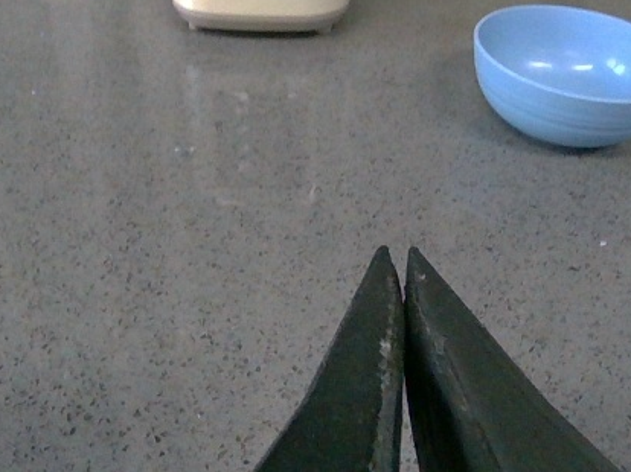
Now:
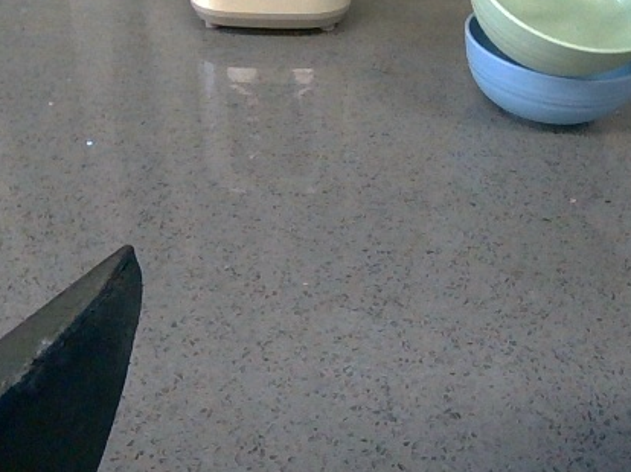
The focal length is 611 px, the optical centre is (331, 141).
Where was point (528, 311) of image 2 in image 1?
[558, 392]
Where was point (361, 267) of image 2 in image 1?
hidden
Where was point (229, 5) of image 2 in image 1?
[214, 5]
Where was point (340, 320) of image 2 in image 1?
hidden
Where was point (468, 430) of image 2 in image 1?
out of view
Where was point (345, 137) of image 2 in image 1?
[342, 163]
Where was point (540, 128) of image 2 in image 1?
[561, 151]
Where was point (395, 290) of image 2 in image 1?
hidden
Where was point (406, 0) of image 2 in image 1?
out of view
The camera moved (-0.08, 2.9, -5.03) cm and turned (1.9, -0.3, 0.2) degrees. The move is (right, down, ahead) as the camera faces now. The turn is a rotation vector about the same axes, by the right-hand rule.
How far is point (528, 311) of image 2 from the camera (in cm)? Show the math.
In image 1: (558, 392)
Lens distortion: small
Without the rotation = (558, 392) rotated by (-1.9, 0.3, -0.2) degrees = (566, 416)
Parallax in y = 416 - 311 = 105 px
Pixels from centre = 416 - 141 = 275 px
Depth = (focal length * move down - pixels from centre * move ahead) / parallax = (611 * 2.9 - 275 * (-5.03)) / 105 = (1771.9 - (-1383.25)) / 105 = 3155.15 / 105 = 30.0 cm
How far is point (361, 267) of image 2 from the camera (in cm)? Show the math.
In image 1: hidden, so can't triangulate
Depth by eye: about 31.9 cm
